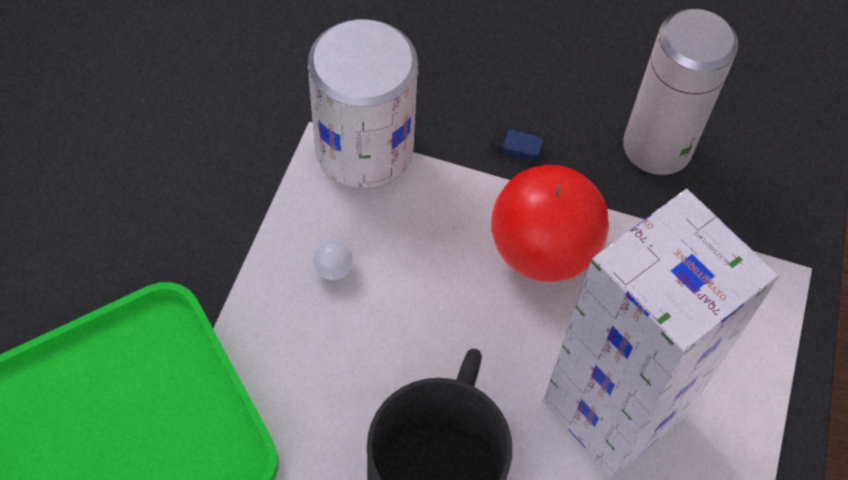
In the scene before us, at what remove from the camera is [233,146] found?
0.856 m

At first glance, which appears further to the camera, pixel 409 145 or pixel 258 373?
pixel 409 145

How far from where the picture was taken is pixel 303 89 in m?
0.885

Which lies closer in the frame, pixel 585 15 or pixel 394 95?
pixel 394 95

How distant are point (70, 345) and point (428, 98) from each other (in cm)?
32.5

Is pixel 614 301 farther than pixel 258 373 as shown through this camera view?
No

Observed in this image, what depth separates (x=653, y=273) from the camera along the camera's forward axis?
584mm

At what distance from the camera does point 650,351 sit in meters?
0.593

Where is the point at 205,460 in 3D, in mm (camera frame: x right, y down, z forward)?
(-141, 142, 731)

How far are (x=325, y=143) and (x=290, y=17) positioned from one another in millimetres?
166

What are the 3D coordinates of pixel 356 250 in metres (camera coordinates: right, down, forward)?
(-0.048, 0.008, 0.815)

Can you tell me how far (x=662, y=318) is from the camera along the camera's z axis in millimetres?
572

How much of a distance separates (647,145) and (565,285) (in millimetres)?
121

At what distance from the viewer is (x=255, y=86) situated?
0.885 meters

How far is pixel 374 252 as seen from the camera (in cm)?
81.4

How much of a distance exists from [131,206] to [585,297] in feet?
1.214

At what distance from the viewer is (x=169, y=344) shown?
0.770 m
